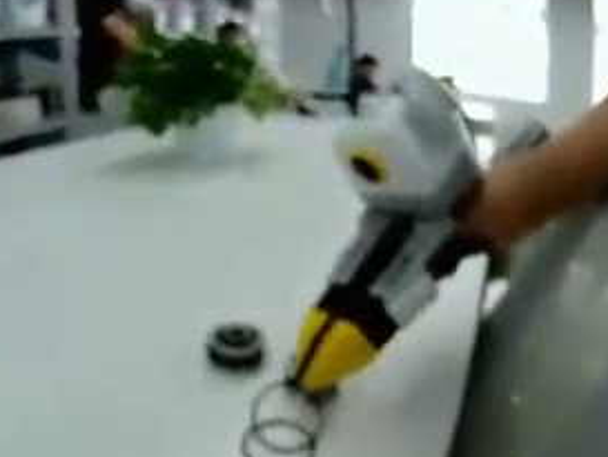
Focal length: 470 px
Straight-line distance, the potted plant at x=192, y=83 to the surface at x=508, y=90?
4698 millimetres

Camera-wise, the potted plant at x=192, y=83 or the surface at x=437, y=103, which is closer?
the surface at x=437, y=103

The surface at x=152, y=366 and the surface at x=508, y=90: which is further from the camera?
the surface at x=508, y=90

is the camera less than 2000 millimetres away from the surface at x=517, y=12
no

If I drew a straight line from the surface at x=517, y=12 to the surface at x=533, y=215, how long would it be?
5272 millimetres

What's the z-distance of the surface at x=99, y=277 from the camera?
451 millimetres

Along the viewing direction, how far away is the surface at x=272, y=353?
354 millimetres

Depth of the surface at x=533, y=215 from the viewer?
316 millimetres

